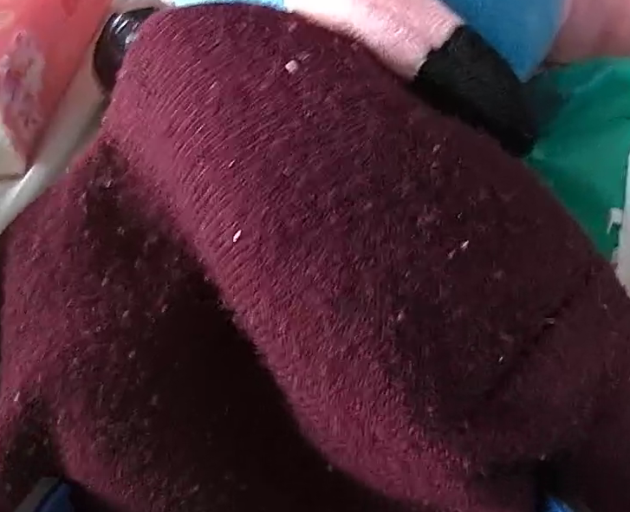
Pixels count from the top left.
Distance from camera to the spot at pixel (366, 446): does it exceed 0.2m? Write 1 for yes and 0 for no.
0
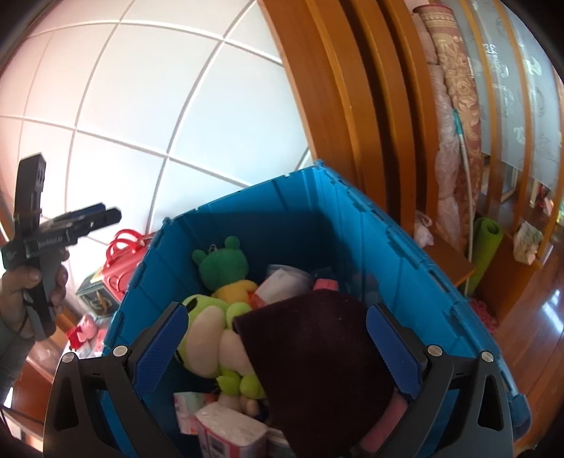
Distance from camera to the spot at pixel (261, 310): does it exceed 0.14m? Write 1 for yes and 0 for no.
1
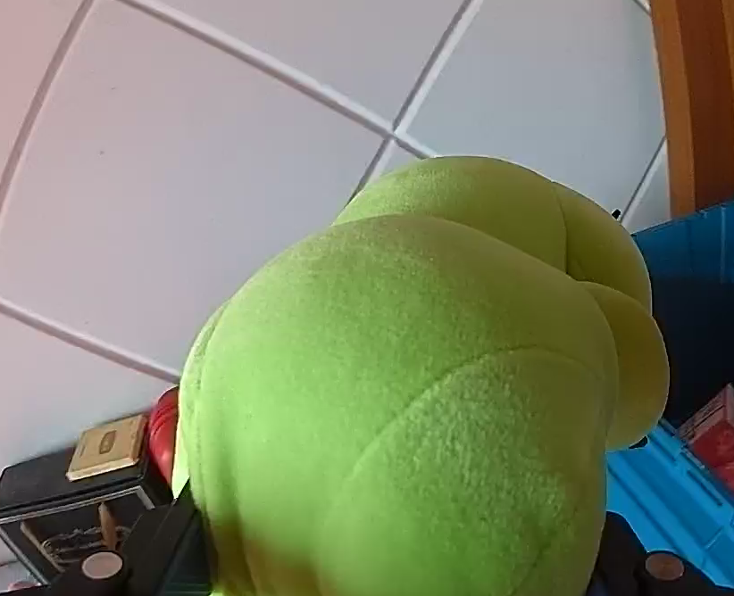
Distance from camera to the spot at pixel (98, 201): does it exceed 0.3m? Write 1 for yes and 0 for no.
1
